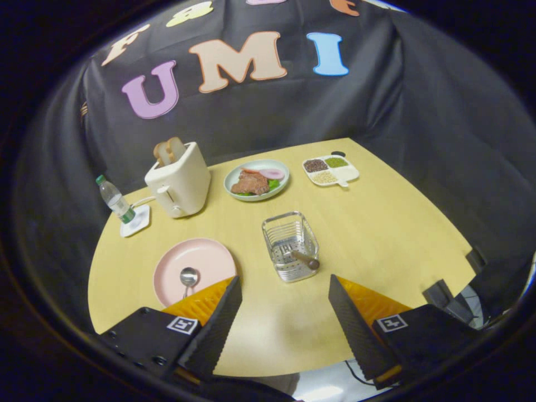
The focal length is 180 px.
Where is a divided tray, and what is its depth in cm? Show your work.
Location: (330, 170)
Opposite edges: (304, 169), (359, 172)
Size in the image = sqrt((359 - 304)^2 + (172 - 169)^2) = 55 px
Physical size ≈ 17.5 cm
Distance from the camera = focal length * physical size / size in the image = 180 * 17.5 / 55 = 57.3 cm
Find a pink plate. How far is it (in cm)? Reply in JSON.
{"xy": [195, 262], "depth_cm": 35.6}
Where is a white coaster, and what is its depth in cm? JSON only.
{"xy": [135, 221], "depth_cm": 47.2}
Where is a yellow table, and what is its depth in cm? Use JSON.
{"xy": [386, 234], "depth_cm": 37.4}
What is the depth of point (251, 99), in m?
0.594
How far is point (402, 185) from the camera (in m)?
0.506
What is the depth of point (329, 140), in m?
0.792
